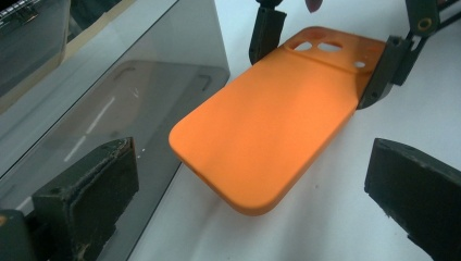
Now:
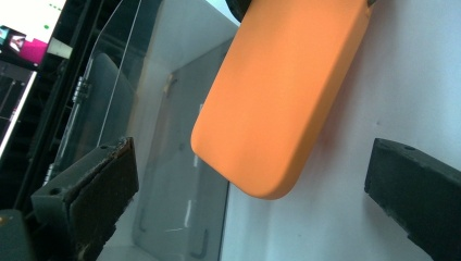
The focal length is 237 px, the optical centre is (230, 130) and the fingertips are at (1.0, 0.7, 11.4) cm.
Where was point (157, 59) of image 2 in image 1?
[121, 29]
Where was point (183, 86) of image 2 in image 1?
[140, 78]
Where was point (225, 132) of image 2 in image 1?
[219, 140]
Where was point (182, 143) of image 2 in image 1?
[116, 130]
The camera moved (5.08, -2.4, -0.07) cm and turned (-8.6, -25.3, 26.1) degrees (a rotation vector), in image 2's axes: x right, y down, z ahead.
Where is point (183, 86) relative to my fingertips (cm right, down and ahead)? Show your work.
Same point in image 1: (140, 78)
Lens distortion: small
Without the rotation = (140, 78) rotated by (8.6, 25.3, -26.1) degrees = (224, 66)
Disparity in x = 224 - 183 = 41 px
Pixels from centre = 224 - 230 = -6 px
Depth = (focal length * move right - pixels from centre * move ahead) / disparity = (237 * 5.08 - (-6) * (-0.07)) / 41 = (1203.96 - 0.42) / 41 = 1203.54 / 41 = 29.4 cm
Right of the camera = (x - centre x) * depth / focal length = (183 - 230) * 29.4 / 237 = -5.8 cm
Down from the camera = (y - centre y) * depth / focal length = (86 - 130) * 29.4 / 237 = -5.5 cm
Offset = (right, down, depth) - fingertips = (-5.8, -5.5, 29.4) - (1.0, 0.7, 11.4) = (-6.8, -6.2, 18.0) cm
If I closed now, would that point be between the fingertips? no
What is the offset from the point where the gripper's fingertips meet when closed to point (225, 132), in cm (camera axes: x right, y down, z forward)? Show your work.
Same point in image 1: (219, 140)
Lens distortion: small
Without the rotation = (219, 140) rotated by (8.6, 25.3, -26.1) degrees = (323, 83)
Disparity in x = 323 - 225 = 98 px
Pixels from centre = 323 - 230 = 93 px
Depth = (focal length * move right - pixels from centre * move ahead) / disparity = (237 * 5.08 - 93 * (-0.07)) / 98 = (1203.96 - (-6.51)) / 98 = 1210.47 / 98 = 12.4 cm
Right of the camera = (x - centre x) * depth / focal length = (225 - 230) * 12.4 / 237 = -0.3 cm
Down from the camera = (y - centre y) * depth / focal length = (132 - 130) * 12.4 / 237 = 0.1 cm
Offset = (right, down, depth) - fingertips = (-0.3, 0.1, 12.4) - (1.0, 0.7, 11.4) = (-1.3, -0.6, 1.0) cm
If I closed now, would that point be between the fingertips? maybe
